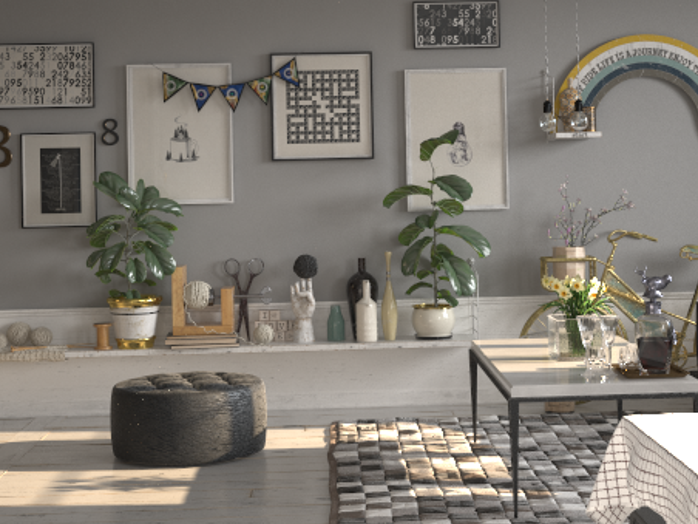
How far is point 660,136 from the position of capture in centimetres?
774

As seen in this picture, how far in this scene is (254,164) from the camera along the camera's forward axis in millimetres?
7716

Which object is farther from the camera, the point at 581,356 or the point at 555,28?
the point at 555,28

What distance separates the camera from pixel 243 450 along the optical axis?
6386 mm

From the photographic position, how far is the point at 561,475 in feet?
19.2

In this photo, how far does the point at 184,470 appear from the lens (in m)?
6.23

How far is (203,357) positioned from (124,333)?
0.52m

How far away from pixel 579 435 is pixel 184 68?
2.97m

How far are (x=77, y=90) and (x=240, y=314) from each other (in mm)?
1548

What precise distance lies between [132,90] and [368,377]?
2.09 m

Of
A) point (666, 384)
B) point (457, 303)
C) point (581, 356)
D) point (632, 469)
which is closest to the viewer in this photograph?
point (632, 469)

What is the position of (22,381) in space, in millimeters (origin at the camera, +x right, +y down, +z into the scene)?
(-1817, 655, 7771)

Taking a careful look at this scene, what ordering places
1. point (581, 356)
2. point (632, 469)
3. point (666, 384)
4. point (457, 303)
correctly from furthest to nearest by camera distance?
1. point (457, 303)
2. point (581, 356)
3. point (666, 384)
4. point (632, 469)

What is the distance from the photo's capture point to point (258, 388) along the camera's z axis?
6491 millimetres

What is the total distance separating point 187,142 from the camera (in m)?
7.68

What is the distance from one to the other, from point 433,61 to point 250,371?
6.67 ft

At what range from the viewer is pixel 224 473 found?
6137 mm

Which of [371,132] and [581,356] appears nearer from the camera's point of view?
[581,356]

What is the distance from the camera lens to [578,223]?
25.5 feet

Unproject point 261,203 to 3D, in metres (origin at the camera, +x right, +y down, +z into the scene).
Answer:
(-0.49, -0.33, 7.73)

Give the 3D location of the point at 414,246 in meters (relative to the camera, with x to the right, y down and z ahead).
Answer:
(0.36, -0.09, 7.51)

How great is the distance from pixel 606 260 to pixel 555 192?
0.49 meters
